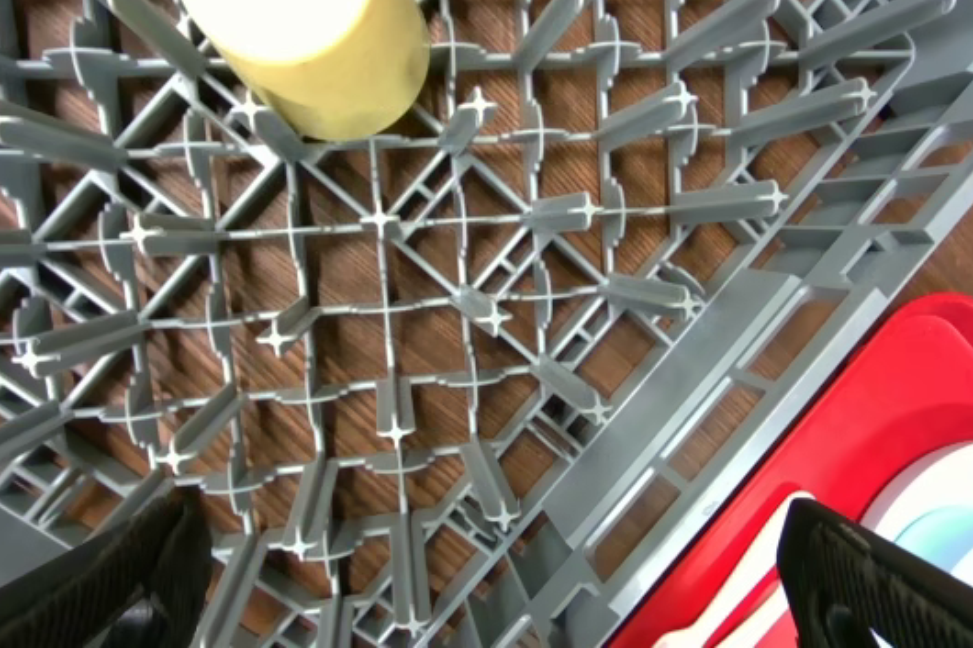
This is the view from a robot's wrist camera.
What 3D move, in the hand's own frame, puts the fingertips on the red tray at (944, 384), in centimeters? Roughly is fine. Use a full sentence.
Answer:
In the end effector's own frame, reaching the red tray at (944, 384) takes a move of 27 cm right, 12 cm down and 24 cm forward.
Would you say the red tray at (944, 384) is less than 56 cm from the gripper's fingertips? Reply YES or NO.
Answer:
YES
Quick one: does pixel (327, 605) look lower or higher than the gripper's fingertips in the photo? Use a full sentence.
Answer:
Pixel (327, 605) is lower in the photo.
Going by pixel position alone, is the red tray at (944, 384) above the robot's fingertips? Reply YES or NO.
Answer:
YES.
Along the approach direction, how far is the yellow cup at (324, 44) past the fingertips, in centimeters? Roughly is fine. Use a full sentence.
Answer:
The gripper's remaining advance to be level with the yellow cup at (324, 44) is 11 cm.
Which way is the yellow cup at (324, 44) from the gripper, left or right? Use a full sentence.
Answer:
The lateral correction needed for the yellow cup at (324, 44) is to the left.
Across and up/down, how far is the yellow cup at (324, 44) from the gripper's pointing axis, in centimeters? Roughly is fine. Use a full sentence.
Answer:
Aligning the claw with the yellow cup at (324, 44) in the tool frame takes 5 cm left and 7 cm up.
